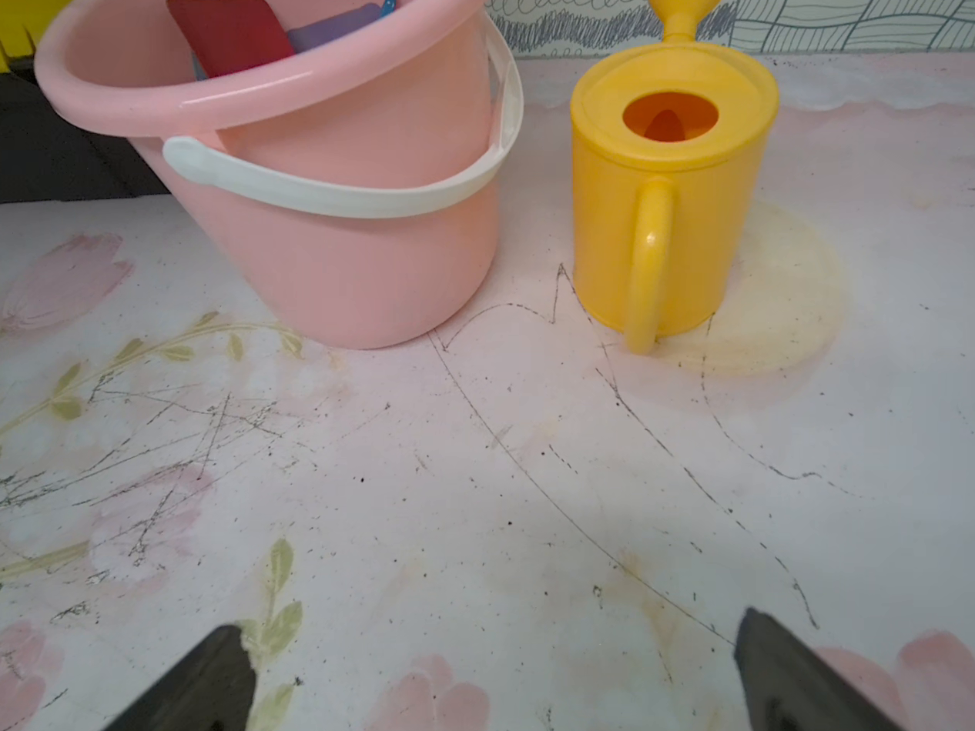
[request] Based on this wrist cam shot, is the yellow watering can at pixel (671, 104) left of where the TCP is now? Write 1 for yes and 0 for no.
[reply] 0
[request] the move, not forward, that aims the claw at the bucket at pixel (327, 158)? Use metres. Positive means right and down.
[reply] [-0.066, -0.061]
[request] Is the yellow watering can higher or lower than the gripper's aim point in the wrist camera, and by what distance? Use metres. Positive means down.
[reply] -0.077
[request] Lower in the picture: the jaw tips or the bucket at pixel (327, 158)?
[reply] the jaw tips
